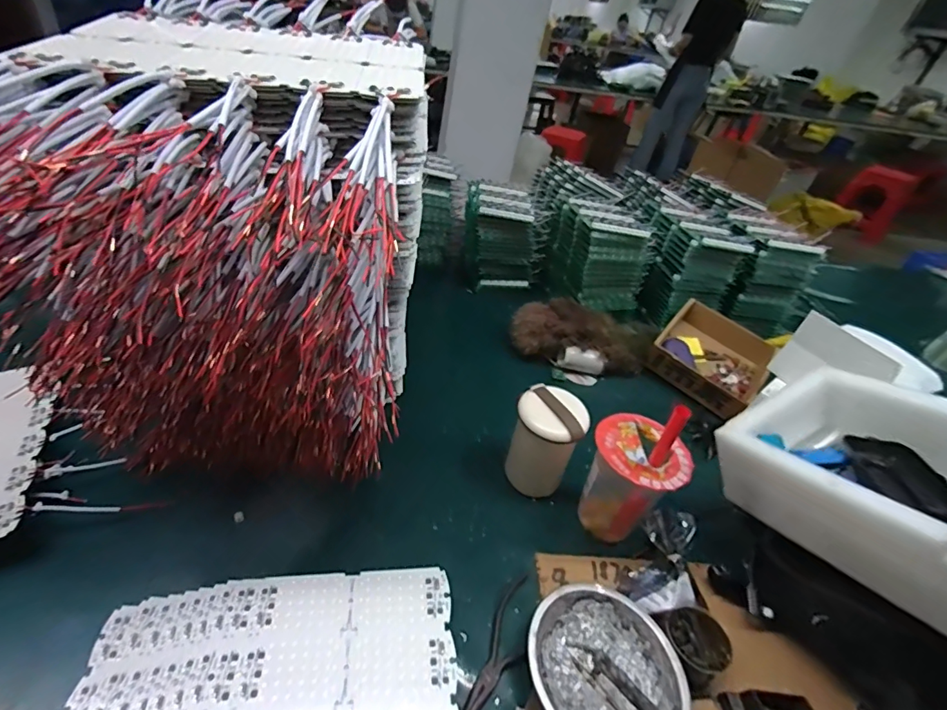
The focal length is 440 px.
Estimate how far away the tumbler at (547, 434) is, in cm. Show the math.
Opposite edges: (565, 390), (515, 490)
Actual span ≈ 13.6 cm
Apparent span = √((565 − 515)² + (490 − 390)²) = 112 px
Depth = focal length × actual span / apparent span = 440 × 13.6 / 112 = 53.4 cm
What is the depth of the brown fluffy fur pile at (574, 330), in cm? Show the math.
Opposite edges: (511, 319), (649, 349)
Actual span ≈ 23.7 cm
Apparent span = √((649 − 511)² + (349 − 319)²) = 141 px
Depth = focal length × actual span / apparent span = 440 × 23.7 / 141 = 74.0 cm
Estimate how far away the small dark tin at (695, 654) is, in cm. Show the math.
Opposite edges: (663, 611), (705, 691)
Actual span ≈ 8.4 cm
Apparent span = √((705 − 663)² + (691 − 611)²) = 90 px
Depth = focal length × actual span / apparent span = 440 × 8.4 / 90 = 41.1 cm
